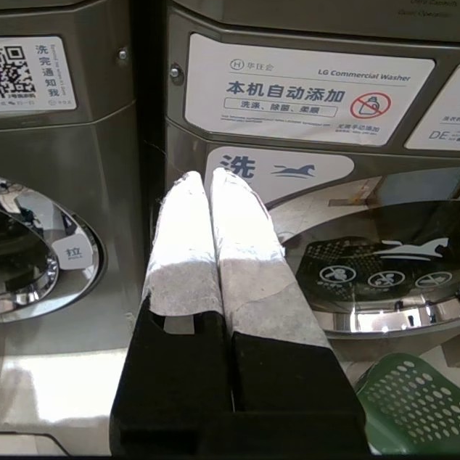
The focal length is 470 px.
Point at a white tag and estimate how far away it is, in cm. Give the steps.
Location: (265, 92)
Edge pixels: (187, 81), (408, 105)
Apparent span = sqrt((408 - 187)**2 + (105 - 81)**2) = 222 px
Actual span ~ 18.8 cm
Depth = focal length * actual span / apparent span = 470 * 18.8 / 222 = 39.8 cm
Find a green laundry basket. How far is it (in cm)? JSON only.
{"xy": [426, 419], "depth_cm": 97.9}
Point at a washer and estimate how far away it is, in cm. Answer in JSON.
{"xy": [429, 154], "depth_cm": 45.2}
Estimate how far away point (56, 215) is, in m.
0.62
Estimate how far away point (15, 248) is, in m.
0.70
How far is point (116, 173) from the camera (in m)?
0.56
